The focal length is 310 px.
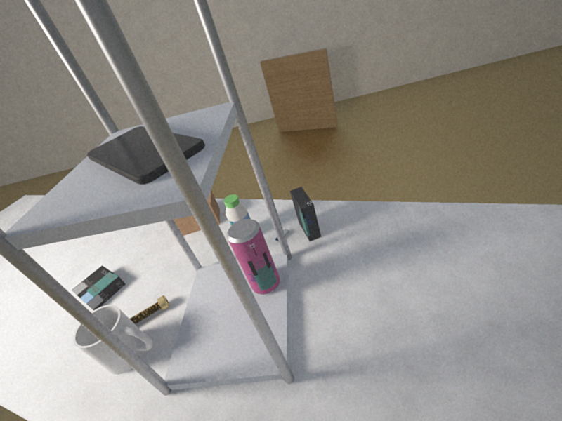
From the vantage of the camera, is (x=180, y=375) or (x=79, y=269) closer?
(x=180, y=375)

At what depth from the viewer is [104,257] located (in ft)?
2.486

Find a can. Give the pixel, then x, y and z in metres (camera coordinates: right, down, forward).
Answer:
(253, 255), at (-0.041, 0.069, 0.466)

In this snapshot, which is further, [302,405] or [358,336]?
[358,336]

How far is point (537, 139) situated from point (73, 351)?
7.490ft

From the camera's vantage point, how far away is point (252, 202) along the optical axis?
785 millimetres

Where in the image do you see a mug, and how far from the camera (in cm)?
(121, 331), 46.5 cm

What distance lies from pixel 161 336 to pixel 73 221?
348 mm

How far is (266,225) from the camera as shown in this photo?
2.286 ft

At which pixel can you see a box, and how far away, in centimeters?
(305, 213), 57.8 centimeters

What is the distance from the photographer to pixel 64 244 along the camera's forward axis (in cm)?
85.6

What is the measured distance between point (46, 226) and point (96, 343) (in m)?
0.264

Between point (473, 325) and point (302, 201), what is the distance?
1.074 ft

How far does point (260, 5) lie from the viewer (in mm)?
2484

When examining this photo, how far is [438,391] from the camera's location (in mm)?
368

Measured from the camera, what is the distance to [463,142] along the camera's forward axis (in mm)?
1902

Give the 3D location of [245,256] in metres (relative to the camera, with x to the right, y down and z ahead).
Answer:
(-0.054, 0.070, 0.464)

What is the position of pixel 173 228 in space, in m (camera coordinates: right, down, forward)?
(-0.193, 0.032, 0.550)

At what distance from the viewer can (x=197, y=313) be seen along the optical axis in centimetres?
53.1

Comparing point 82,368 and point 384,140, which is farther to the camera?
point 384,140
